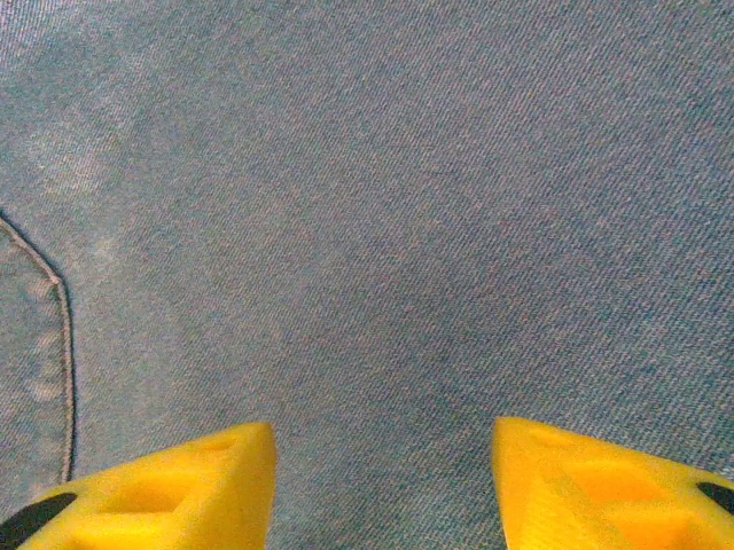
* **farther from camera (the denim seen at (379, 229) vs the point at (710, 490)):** denim seen at (379, 229)
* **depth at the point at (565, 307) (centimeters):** 12
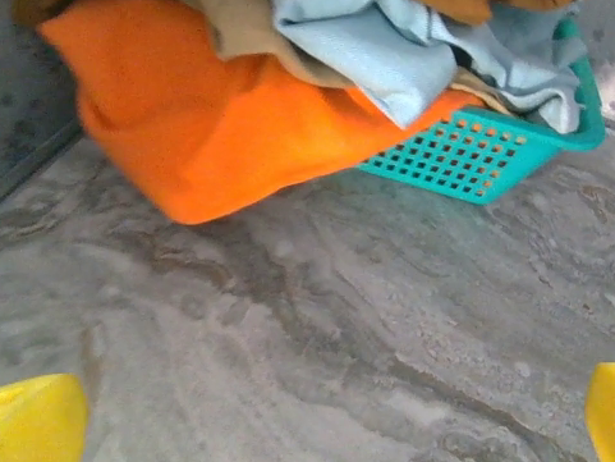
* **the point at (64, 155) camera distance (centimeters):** 38
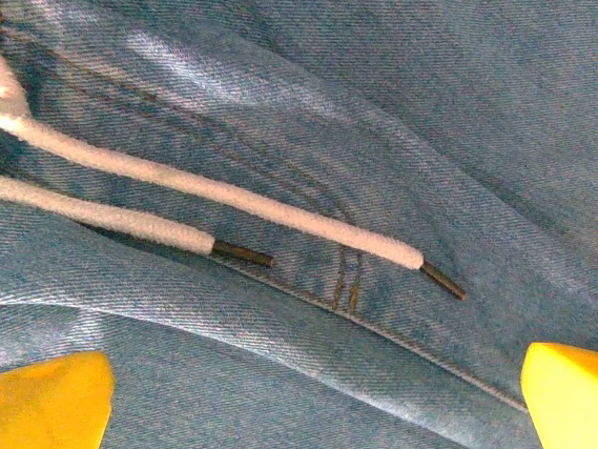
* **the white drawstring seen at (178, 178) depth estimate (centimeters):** 13
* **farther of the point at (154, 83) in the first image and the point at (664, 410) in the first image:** point at (154, 83) in the first image
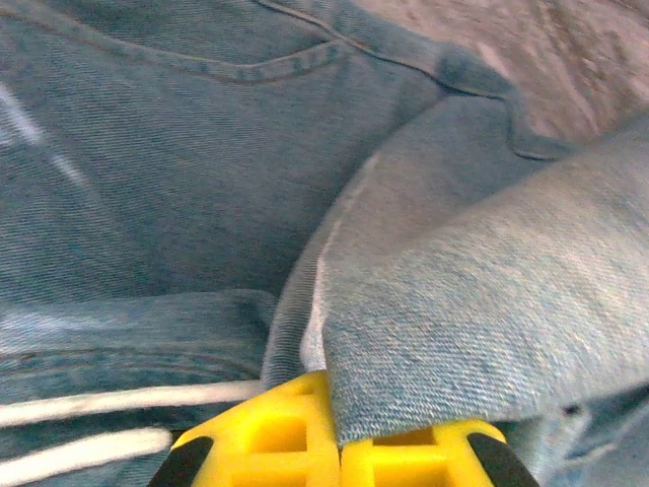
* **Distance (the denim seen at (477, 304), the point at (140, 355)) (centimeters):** 12
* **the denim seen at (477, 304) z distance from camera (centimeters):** 8
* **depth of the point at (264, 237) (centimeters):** 19
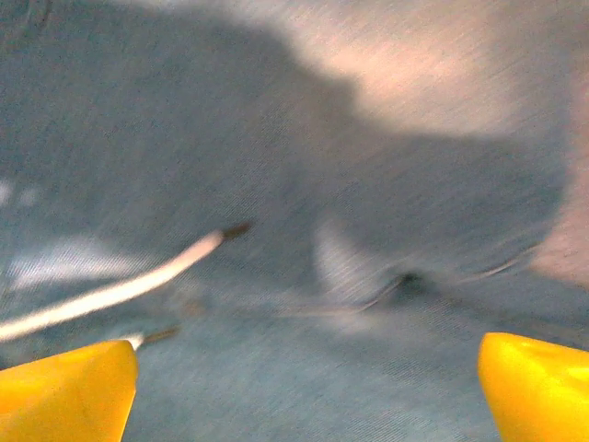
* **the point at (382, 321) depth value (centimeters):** 21
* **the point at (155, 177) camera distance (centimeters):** 22
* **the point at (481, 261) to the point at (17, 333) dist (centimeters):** 28
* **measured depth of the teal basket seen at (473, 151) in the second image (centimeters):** 35
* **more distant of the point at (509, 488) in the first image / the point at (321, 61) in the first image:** point at (321, 61) in the first image
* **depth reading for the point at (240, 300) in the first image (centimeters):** 14
